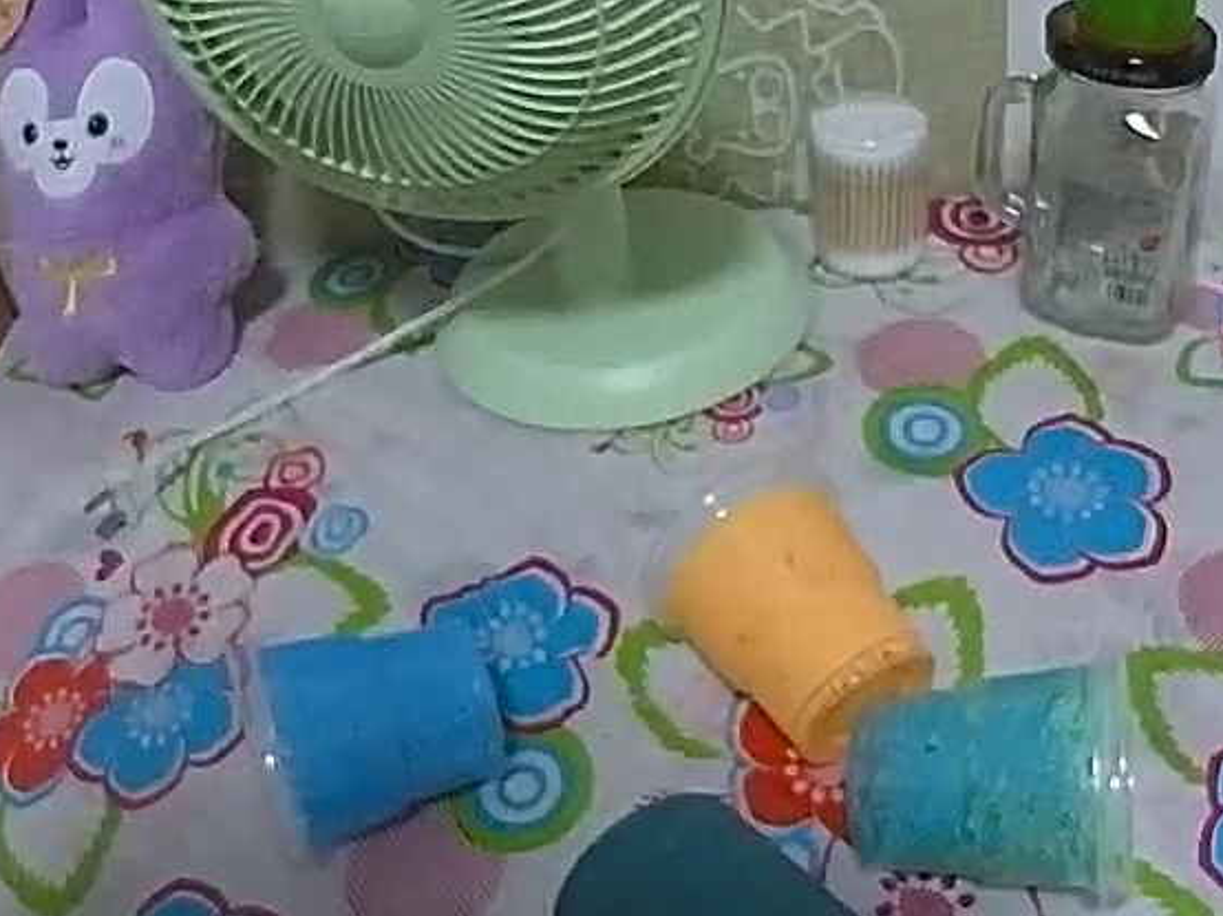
Rotate this image 180 degrees: would the speckled teal cup at x=998, y=771 then appear higher than the orange cup at x=800, y=610? Return JSON.

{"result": "yes"}

Rotate the picture 90 degrees clockwise: which edge, top or bottom, is the blue cup at x=380, y=731 now closer to? Return JSON.

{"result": "top"}

Pushing it toward the image centre, which direction does the speckled teal cup at x=998, y=771 go: right or left? Return JSON.

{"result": "left"}

With sorted(objs, key=lambda o: -o.x), would the blue cup at x=380, y=731 appear after or before a detection at the image's centre column? Return JSON.

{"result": "after"}

A guess about which side of the speckled teal cup at x=998, y=771 the orange cup at x=800, y=610 is on turned out incorrect. Which side was guessed, left or right? Return JSON.

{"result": "right"}

Which half of a non-mirrored copy of this photo contains the orange cup at x=800, y=610, right or left? Return JSON.

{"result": "right"}

